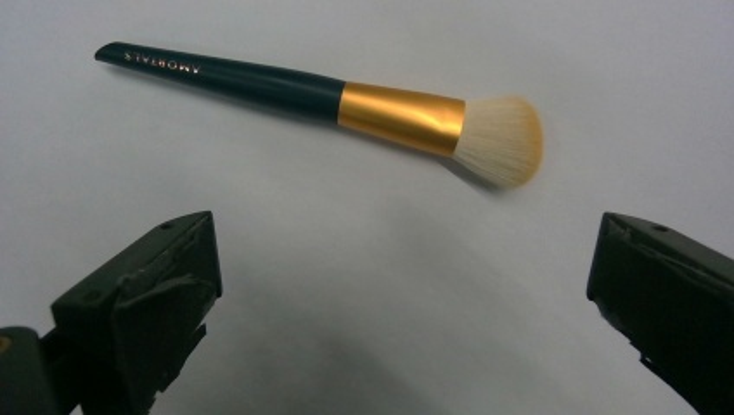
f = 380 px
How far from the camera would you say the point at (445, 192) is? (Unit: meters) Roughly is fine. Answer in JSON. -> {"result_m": 0.15}
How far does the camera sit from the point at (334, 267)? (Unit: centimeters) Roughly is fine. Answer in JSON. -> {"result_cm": 15}
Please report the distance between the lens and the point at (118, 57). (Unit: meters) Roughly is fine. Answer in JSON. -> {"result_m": 0.14}
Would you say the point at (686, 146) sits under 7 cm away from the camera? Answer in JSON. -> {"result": false}
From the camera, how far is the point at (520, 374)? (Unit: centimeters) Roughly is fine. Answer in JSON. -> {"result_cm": 15}
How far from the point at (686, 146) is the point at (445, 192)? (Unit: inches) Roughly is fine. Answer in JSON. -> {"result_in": 4}
